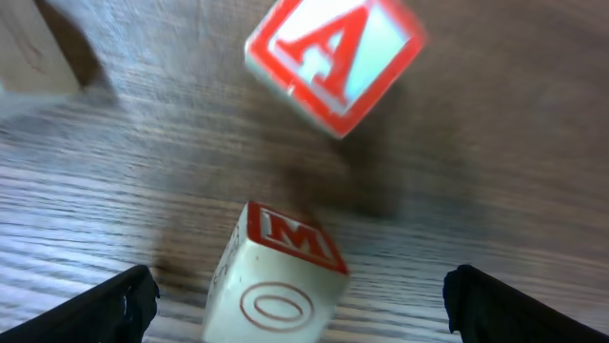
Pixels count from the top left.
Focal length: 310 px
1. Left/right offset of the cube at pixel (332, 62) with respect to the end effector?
0.7 cm right, more or less.
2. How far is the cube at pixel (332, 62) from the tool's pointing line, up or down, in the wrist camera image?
6.4 cm up relative to the gripper axis.
